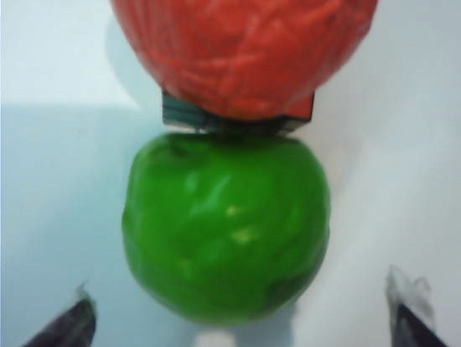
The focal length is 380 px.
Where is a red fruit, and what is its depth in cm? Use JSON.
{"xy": [239, 37], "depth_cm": 7.9}
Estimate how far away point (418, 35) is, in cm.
23.6
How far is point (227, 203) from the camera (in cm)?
11.4
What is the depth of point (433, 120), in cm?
23.4
